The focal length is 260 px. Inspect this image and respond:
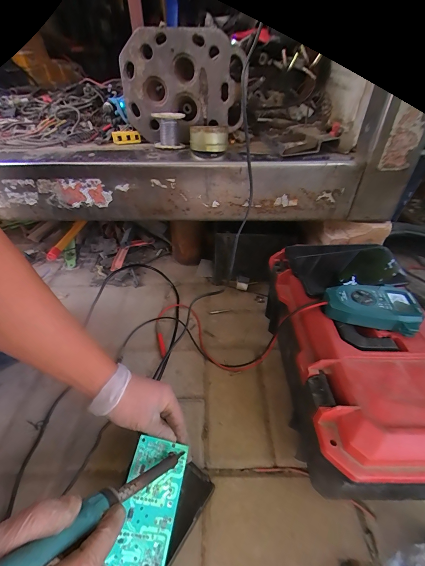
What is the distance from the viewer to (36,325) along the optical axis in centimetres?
26.9

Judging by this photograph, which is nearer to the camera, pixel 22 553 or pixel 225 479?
pixel 22 553

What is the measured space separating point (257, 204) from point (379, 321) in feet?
0.86

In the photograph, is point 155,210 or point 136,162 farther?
point 155,210

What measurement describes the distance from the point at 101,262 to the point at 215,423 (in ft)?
1.75

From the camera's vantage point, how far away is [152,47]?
16.29 inches

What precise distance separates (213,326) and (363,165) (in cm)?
39.6

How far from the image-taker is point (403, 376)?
286 mm

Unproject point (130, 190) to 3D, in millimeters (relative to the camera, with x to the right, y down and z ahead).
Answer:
(-140, -158, 450)

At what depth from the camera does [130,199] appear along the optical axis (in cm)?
46.0

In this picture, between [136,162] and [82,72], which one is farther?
[82,72]

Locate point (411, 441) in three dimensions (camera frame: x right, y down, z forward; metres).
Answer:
(0.178, 0.142, 0.236)

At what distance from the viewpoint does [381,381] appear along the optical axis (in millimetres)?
282

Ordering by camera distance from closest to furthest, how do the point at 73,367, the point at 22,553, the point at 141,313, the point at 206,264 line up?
the point at 22,553 < the point at 73,367 < the point at 141,313 < the point at 206,264

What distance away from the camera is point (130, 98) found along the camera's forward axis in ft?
1.47

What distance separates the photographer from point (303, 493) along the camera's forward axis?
0.35 m

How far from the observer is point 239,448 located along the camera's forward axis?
0.39m

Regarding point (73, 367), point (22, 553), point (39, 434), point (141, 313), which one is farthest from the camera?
point (141, 313)

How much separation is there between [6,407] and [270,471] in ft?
1.43

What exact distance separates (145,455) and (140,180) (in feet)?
1.31

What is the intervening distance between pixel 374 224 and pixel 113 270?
1.963ft

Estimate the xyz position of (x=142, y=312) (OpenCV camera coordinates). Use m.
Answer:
(-0.159, 0.066, 0.600)

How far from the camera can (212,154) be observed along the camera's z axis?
0.43m
